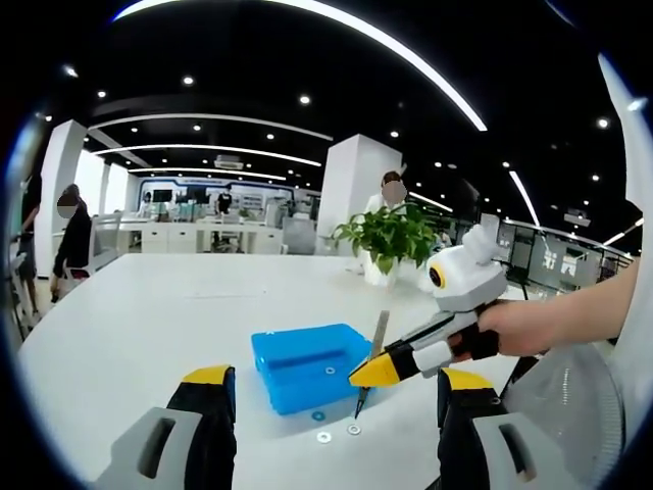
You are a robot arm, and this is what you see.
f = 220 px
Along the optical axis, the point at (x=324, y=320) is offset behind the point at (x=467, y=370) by 16.5 centimeters.
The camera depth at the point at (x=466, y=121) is 197.8 centimeters.
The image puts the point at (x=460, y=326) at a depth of 16.5 centimeters.
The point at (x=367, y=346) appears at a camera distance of 31.9 centimeters.
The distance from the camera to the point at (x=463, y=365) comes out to 34.3 centimeters.
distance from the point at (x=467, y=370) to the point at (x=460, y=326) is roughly 26.1 centimeters
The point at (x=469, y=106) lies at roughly 143.5 centimeters from the camera.
